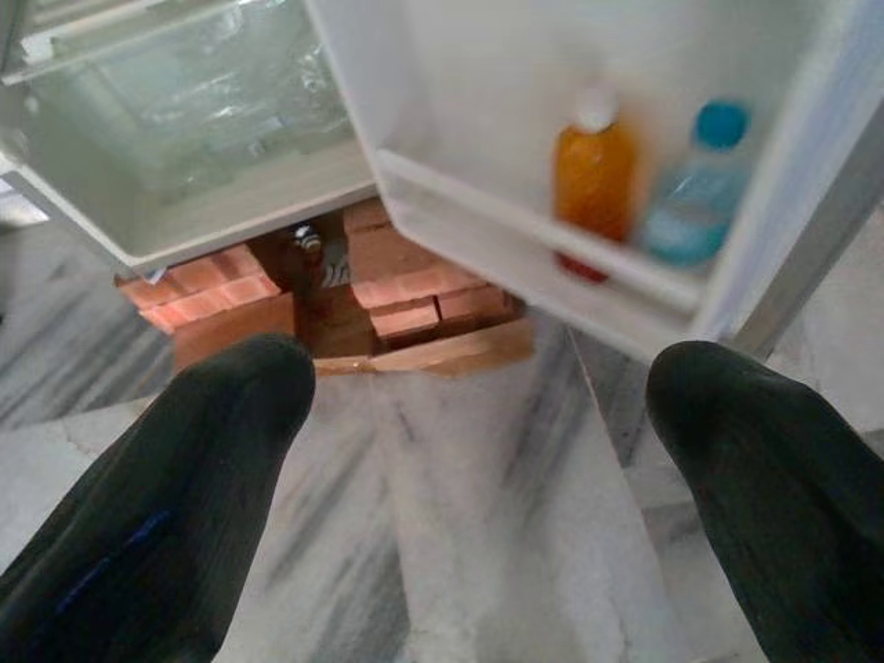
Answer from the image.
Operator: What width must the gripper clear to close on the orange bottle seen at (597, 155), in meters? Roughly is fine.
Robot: 0.06 metres.
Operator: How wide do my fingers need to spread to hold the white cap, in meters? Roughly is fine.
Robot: 0.03 metres.
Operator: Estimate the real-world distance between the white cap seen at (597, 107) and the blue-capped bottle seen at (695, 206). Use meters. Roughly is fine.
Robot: 0.10 metres.
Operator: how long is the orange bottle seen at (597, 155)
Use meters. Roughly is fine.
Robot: 0.11 metres.
